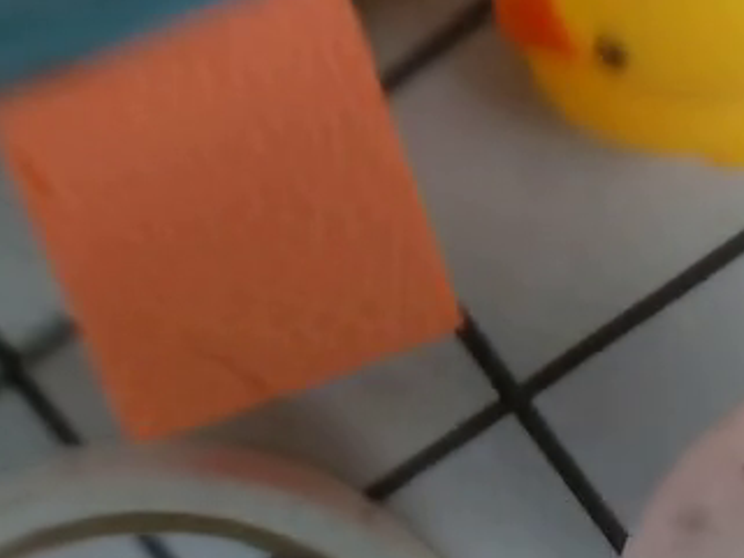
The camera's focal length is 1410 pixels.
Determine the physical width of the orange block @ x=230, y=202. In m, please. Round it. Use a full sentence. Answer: The real width of the orange block @ x=230, y=202 is roughly 0.04 meters.
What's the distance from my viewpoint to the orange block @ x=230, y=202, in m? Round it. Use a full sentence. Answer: The scene depth at the orange block @ x=230, y=202 is 0.14 meters.
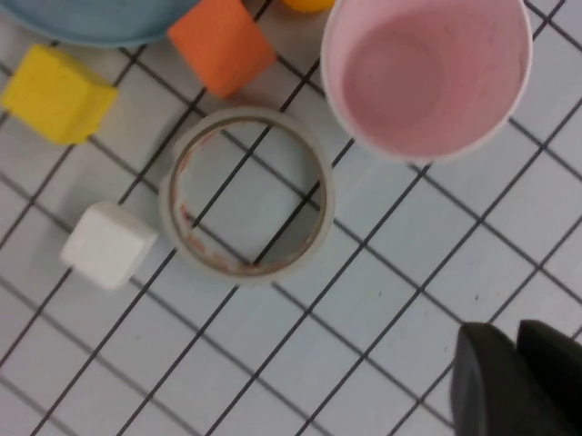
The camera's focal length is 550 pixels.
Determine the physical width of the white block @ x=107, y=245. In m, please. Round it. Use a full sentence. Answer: The real width of the white block @ x=107, y=245 is roughly 0.04 meters.
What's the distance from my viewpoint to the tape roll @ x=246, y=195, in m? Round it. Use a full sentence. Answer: The scene depth at the tape roll @ x=246, y=195 is 0.31 meters.
